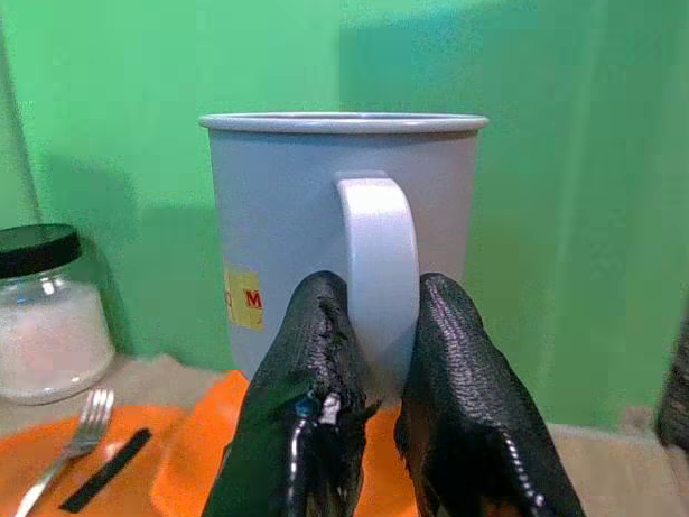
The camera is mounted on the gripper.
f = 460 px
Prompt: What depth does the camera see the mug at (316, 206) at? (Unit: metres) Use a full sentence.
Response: The mug at (316, 206) lies at roughly 0.105 m from the camera.

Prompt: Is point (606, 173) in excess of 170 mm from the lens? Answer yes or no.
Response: Yes

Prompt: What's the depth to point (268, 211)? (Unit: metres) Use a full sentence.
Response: Measured from the camera, point (268, 211) is 0.114 m away.

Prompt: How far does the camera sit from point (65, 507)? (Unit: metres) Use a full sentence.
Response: The estimated depth of point (65, 507) from the camera is 0.301 m.

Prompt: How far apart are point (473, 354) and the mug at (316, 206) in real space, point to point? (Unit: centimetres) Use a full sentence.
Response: The distance separating point (473, 354) and the mug at (316, 206) is roughly 5.3 cm.

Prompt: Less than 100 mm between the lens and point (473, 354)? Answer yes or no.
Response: Yes

